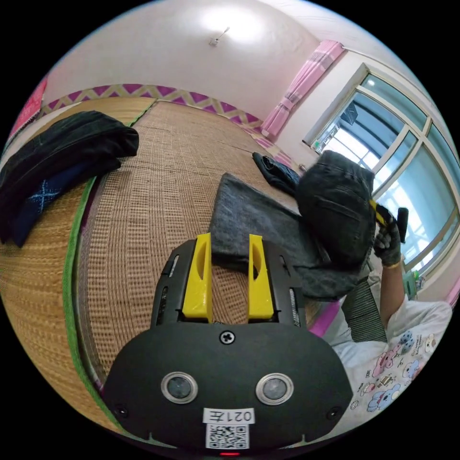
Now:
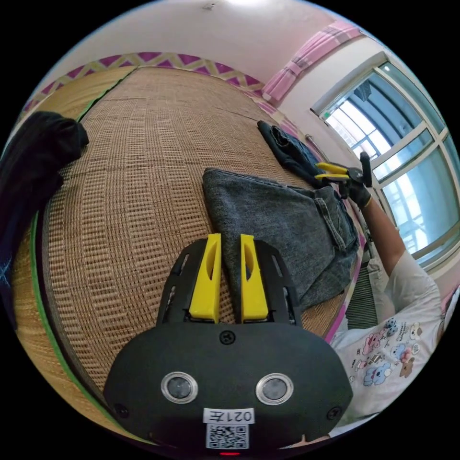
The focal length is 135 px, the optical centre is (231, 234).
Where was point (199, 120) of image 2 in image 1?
[208, 150]
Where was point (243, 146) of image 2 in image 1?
[239, 169]
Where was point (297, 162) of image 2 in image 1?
[281, 180]
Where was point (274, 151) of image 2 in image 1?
[263, 173]
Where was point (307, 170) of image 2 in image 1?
[290, 186]
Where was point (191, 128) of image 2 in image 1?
[203, 155]
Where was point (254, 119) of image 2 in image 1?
[250, 152]
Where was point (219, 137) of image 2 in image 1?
[222, 162]
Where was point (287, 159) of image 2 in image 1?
[273, 178]
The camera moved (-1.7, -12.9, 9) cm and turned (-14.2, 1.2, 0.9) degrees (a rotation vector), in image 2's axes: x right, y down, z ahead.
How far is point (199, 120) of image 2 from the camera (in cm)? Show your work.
Same point in image 1: (208, 150)
Lens distortion: too large to triangulate
Depth by eye: about 31.6 cm
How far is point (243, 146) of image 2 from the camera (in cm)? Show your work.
Same point in image 1: (239, 169)
Lens distortion: too large to triangulate
Depth by eye: about 35.2 cm
